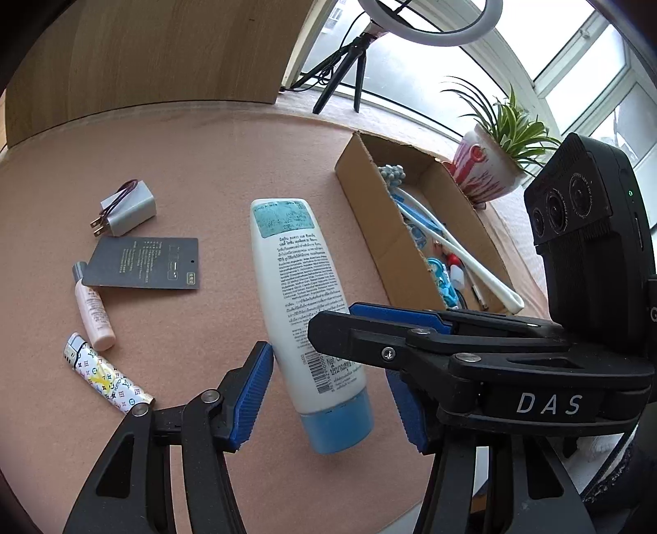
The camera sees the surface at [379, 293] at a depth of 9.7 in.
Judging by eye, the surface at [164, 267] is 6.5 in from the camera.
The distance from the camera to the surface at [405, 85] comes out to 21.2 in.
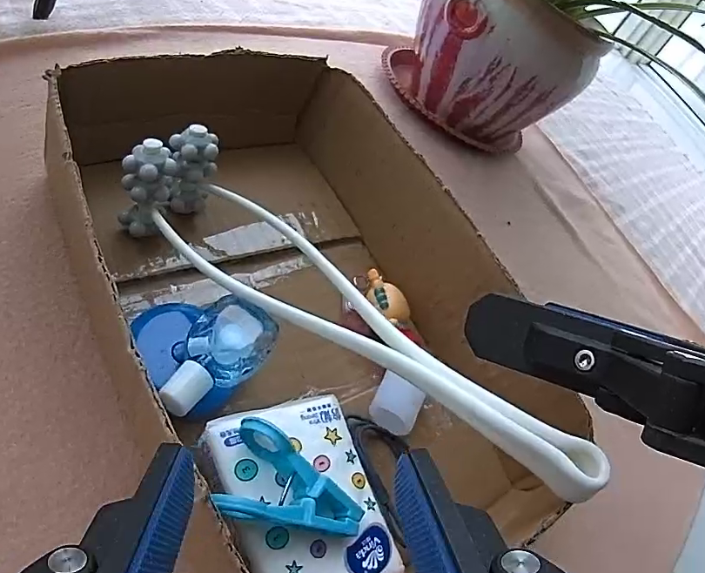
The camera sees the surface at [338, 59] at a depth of 17.4 in.
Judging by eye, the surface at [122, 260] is 8.8 in from the camera.
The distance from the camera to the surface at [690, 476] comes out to 13.4 in.
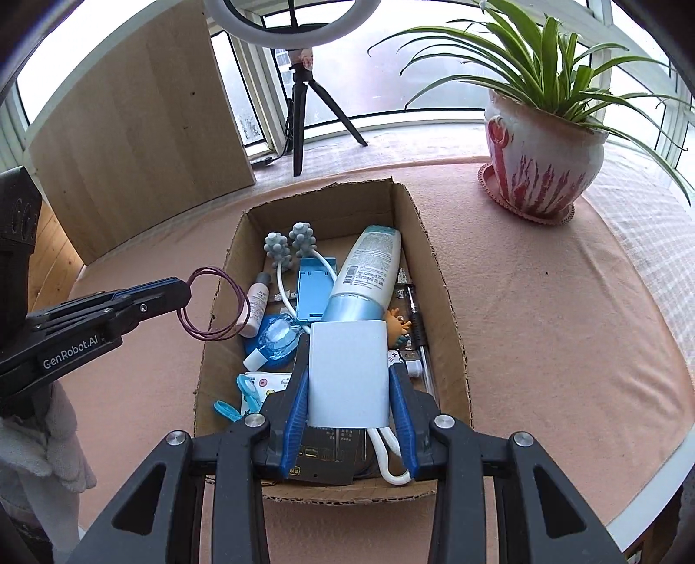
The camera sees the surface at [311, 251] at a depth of 10.2 in.
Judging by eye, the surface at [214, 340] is 7.2 in from the camera.
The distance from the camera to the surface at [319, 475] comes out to 5.8 in.
